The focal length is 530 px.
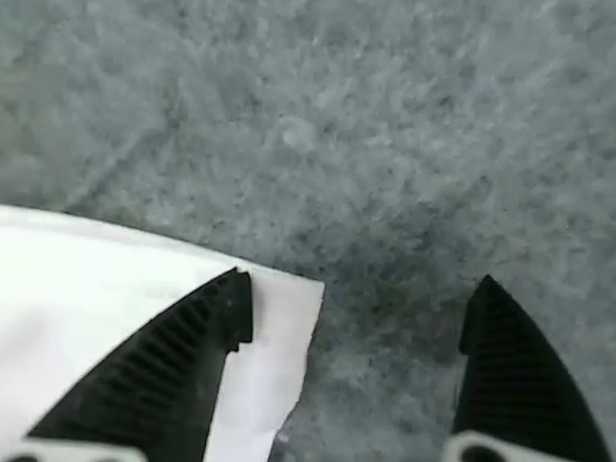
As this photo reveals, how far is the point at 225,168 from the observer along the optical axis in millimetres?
114

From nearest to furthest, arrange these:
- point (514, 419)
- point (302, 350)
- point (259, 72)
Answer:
1. point (514, 419)
2. point (259, 72)
3. point (302, 350)

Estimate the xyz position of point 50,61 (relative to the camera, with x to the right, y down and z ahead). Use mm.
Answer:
(-51, -34, 103)

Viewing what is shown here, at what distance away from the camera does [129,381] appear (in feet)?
0.301

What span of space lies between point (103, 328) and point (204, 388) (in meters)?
0.042

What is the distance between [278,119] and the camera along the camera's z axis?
110 mm

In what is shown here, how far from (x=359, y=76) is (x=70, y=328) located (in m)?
0.091

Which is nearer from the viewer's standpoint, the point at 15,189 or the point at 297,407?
the point at 15,189

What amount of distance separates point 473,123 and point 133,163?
0.073 metres

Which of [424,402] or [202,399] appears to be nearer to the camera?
[202,399]

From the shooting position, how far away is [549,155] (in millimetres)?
116

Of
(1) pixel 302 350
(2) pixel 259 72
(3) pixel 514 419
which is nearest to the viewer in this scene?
(3) pixel 514 419

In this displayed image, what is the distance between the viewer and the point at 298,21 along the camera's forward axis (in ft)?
0.336

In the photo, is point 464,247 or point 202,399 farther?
point 464,247

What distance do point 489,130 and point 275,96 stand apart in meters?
0.046

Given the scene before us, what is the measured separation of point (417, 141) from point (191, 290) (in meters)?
0.062

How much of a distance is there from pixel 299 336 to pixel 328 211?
0.113ft

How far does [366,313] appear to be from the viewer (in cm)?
13.1

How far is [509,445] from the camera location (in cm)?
7.8

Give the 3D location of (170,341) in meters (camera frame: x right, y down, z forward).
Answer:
(-0.027, 0.021, 0.102)

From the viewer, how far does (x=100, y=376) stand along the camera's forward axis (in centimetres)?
9.2

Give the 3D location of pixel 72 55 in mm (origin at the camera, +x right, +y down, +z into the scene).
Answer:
(-47, -35, 103)

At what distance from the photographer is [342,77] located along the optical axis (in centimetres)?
10.7
